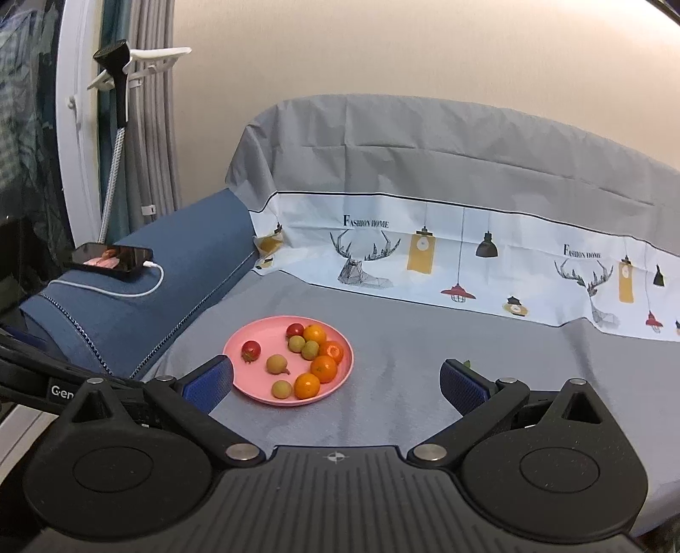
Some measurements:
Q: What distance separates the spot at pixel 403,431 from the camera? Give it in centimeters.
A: 37.7 cm
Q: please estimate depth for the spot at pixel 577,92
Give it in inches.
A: 24.2 in
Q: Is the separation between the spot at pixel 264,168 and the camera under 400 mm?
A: nope
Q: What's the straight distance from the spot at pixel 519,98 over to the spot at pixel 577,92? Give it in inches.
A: 8.5 in
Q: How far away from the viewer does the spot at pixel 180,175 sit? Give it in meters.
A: 1.091 m
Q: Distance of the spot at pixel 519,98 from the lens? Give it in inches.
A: 27.2 in
